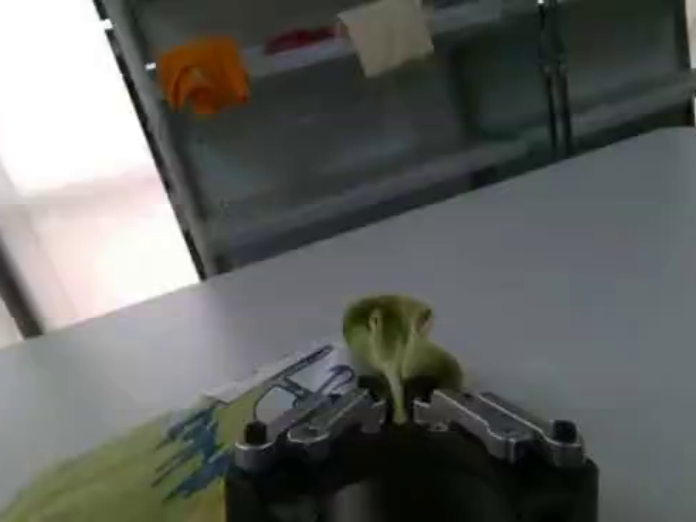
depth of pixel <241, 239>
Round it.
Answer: Roughly 116 centimeters from the viewpoint.
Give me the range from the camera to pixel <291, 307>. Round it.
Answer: Close to 46 centimeters.
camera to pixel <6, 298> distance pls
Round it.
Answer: Depth: 161 centimeters.
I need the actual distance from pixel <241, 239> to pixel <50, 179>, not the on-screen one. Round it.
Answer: Around 83 centimeters, point to point.
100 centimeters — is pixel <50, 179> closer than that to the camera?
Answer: no
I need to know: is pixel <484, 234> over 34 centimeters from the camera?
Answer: yes
